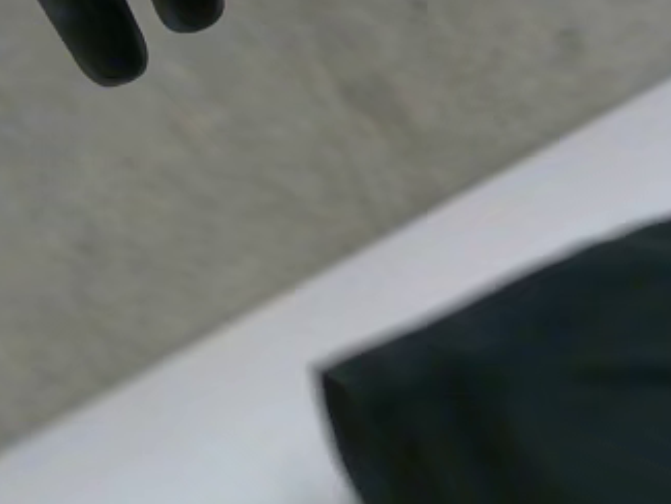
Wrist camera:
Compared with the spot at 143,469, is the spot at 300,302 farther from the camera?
Yes.
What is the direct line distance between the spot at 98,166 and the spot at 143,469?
About 23cm apart.
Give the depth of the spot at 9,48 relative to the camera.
57cm from the camera.
